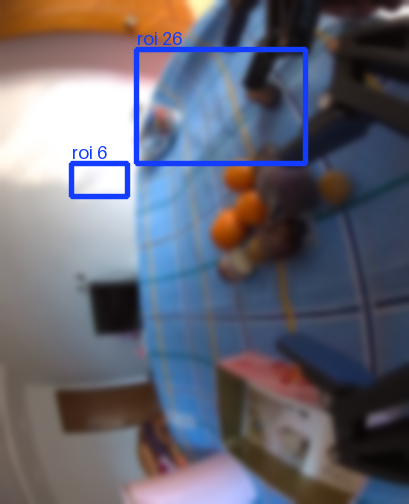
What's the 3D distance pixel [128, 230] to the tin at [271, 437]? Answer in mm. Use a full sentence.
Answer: Going straight from pixel [128, 230] to the tin at [271, 437] covers 1468 millimeters.
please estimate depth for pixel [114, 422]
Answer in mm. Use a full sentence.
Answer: The depth of pixel [114, 422] is 2900 millimeters.
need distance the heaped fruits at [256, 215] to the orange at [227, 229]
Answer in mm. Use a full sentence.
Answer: The vector from the heaped fruits at [256, 215] to the orange at [227, 229] has a length of 38 millimeters.
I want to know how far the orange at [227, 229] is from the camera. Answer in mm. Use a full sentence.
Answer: The orange at [227, 229] sits 234 millimeters from the camera.
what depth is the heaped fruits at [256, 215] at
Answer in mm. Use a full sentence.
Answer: The distance between the camera and the heaped fruits at [256, 215] comes out to 206 millimeters.
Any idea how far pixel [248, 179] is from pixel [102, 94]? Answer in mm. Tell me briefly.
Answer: Straight-line distance, pixel [248, 179] to pixel [102, 94]: 1086 millimeters.
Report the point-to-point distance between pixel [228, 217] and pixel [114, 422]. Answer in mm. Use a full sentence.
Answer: Measured in 3D, the distance from pixel [228, 217] to pixel [114, 422] is 4406 millimeters.
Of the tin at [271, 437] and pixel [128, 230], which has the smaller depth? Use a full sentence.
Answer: Comparing the tin at [271, 437] and pixel [128, 230], the smaller distance from the camera belongs to the tin at [271, 437].
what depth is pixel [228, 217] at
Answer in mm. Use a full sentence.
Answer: From the lens, pixel [228, 217] is about 235 millimeters away.
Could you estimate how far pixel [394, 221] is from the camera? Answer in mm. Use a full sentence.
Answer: Along the camera's viewing axis, pixel [394, 221] is 108 millimeters out.
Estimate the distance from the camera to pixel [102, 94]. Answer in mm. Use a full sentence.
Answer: The camera sees pixel [102, 94] at a depth of 822 millimeters.
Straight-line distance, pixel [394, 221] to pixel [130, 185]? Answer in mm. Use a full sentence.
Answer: The 3D distance between pixel [394, 221] and pixel [130, 185] comes to 1344 millimeters.
